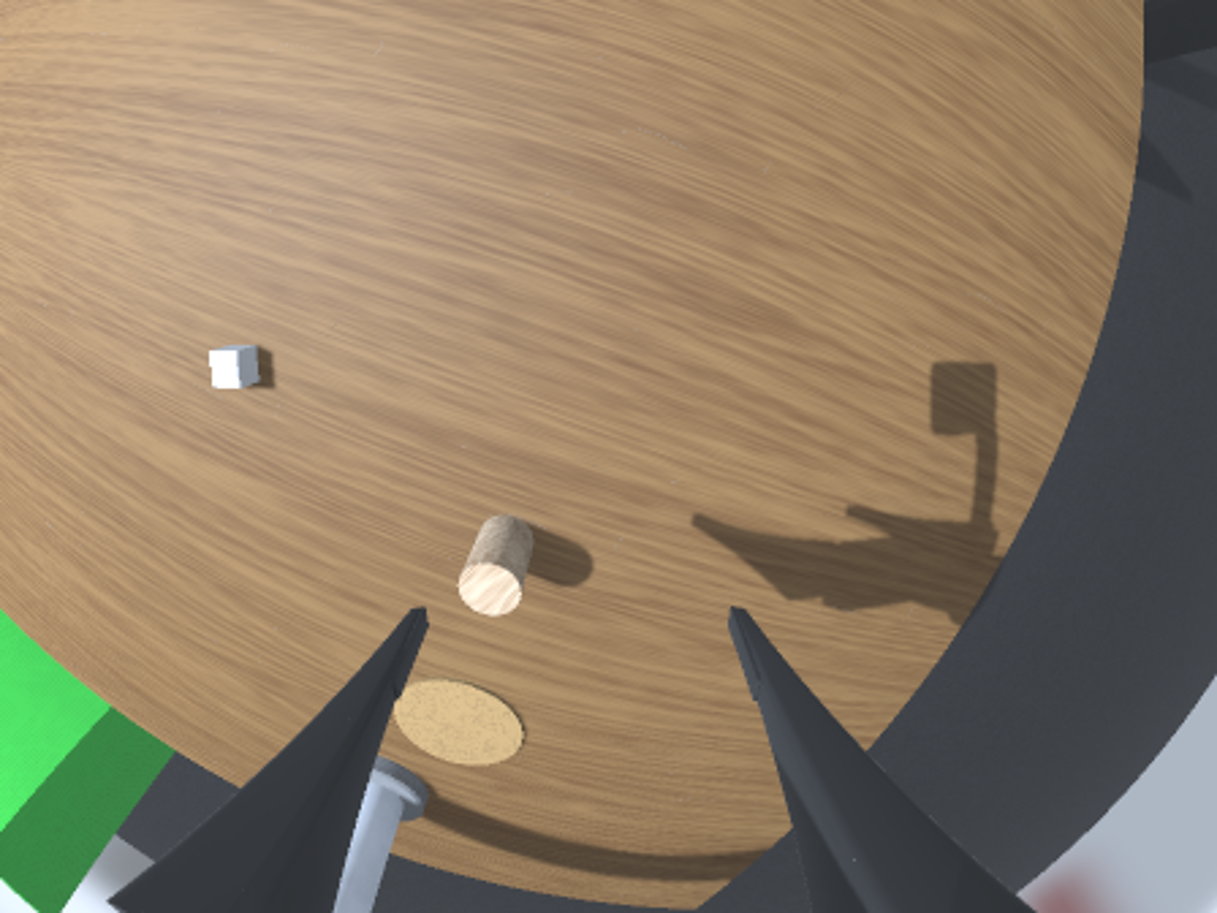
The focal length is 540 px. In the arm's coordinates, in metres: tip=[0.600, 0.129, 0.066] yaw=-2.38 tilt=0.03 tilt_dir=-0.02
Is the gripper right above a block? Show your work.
Block: at (234, 365)
Spot straight below the gripper: (589, 445)
Gap right in the image ≈ -0.207 m
Gap up in the image ≈ 0.052 m
Image right, in the arm's axes = (cos(yaw), sin(yaw)) = (cos(-2.38), sin(-2.38)) = (-0.724, -0.690)
Image up, in the arm's axes = (-sin(yaw), cos(yaw)) = (0.690, -0.724)
Move = gap right · image right + gap up · image up = -0.207 · (-0.724, -0.690) + 0.052 · (0.690, -0.724) = (0.186, 0.105) m
Goal = tip + move = (0.600, 0.129) + (0.186, 0.105) = (0.786, 0.234) m
Length of the move = √(0.186² + 0.105²) = 0.214 m
Lined up (within 0.02 m)? 0.214 ≥ 0.02, so no
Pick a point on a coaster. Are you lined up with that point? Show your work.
Coaster: at (457, 721)
Spot straight below the gripper: (589, 445)
Gap right in the image ≈ -0.102 m
Gap up in the image ≈ -0.226 m
Image right, in the arm's axes = (cos(yaw), sin(yaw)) = (cos(-2.38), sin(-2.38)) = (-0.724, -0.690)
Image up, in the arm's axes = (-sin(yaw), cos(yaw)) = (0.690, -0.724)
Move = gap right · image right + gap up · image up = -0.102 · (-0.724, -0.690) + (-0.226) · (0.690, -0.724) = (-0.082, 0.234) m
Goal = tip + move = (0.600, 0.129) + (-0.082, 0.234) = (0.518, 0.363) m
Length of the move = √((-0.082)² + 0.234²) = 0.248 m
Lined up (within 0.02 m)? 0.248 ≥ 0.02, so no
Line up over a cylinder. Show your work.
Cylinder: at (498, 566)
Spot straight below the gripper: (589, 445)
Gap right in the image ≈ -0.045 m
Gap up in the image ≈ -0.046 m
Image right, in the arm's axes = (cos(yaw), sin(yaw)) = (cos(-2.38), sin(-2.38)) = (-0.724, -0.690)
Image up, in the arm's axes = (-sin(yaw), cos(yaw)) = (0.690, -0.724)
Move = gap right · image right + gap up · image up = -0.045 · (-0.724, -0.690) + (-0.046) · (0.690, -0.724) = (0.001, 0.064) m
Goal = tip + move = (0.600, 0.129) + (0.001, 0.064) = (0.601, 0.193) m
Length of the move = √(0.001² + 0.064²) = 0.064 m
Already lined up (within 0.02 m)? 0.064 ≥ 0.02, so no
